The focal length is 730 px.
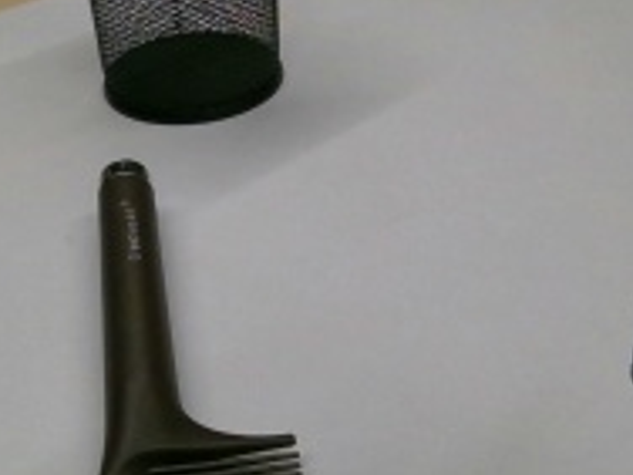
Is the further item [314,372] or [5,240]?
[5,240]

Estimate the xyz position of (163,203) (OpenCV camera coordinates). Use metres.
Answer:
(-0.056, -0.012, 0.261)

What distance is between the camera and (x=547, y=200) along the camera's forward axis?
0.262m

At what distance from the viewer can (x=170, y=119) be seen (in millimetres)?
307

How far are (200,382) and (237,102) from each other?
0.495 ft

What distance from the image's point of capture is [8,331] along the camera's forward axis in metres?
0.209

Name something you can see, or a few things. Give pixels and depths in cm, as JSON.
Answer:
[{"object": "comb", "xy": [166, 426], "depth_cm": 17.3}]

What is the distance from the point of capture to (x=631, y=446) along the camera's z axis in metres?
0.183

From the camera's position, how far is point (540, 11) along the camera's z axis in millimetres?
394

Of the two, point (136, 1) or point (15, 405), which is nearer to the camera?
point (15, 405)

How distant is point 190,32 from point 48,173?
79 mm

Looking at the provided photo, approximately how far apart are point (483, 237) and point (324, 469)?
4.06 inches

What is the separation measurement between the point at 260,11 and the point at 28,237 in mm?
133

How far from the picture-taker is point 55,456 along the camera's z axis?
17.6 cm

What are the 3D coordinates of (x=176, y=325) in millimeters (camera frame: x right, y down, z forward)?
(-42, 26, 212)

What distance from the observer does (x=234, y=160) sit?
0.284 metres

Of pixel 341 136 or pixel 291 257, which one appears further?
pixel 341 136

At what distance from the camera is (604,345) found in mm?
209
